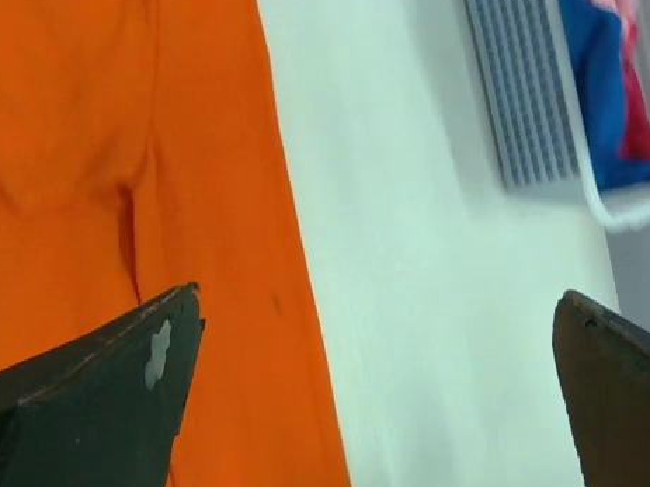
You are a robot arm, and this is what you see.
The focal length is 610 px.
**Depth to the orange t-shirt at (48, 100), please. I need it in centimetres.**
31.7cm

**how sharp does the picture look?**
it's a bit soft and blurry, especially toward the upper right.

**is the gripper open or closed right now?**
it's open

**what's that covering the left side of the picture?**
a piece of orange fabric

**Pixel (159, 198) is how far from the camera? I need it in centimetres.**
34.9cm

